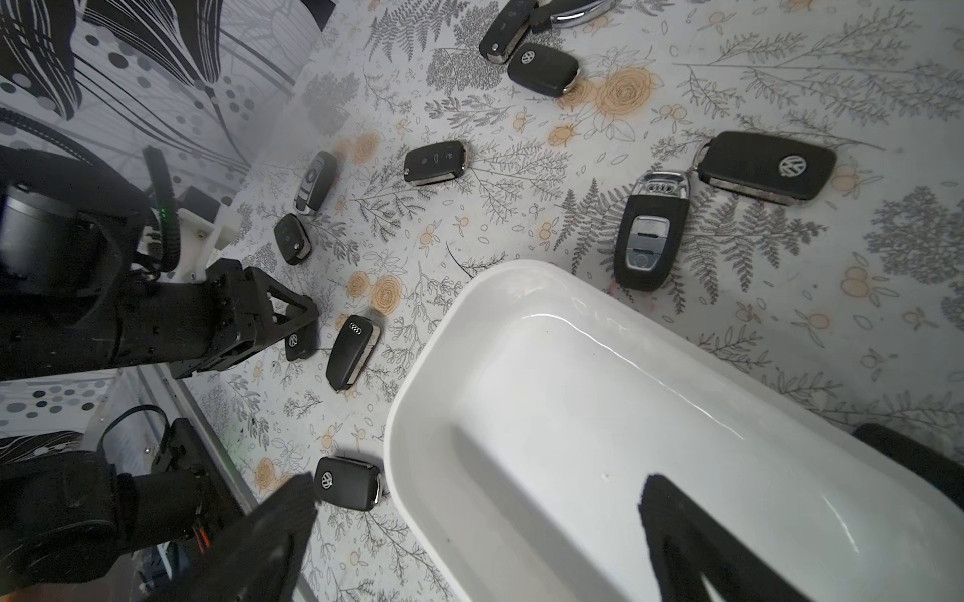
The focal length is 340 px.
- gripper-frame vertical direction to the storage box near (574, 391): down
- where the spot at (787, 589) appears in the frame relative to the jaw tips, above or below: below
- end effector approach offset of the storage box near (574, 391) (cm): 11.9
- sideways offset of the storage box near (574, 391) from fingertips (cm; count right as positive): 6.5
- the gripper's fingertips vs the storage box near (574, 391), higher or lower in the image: lower
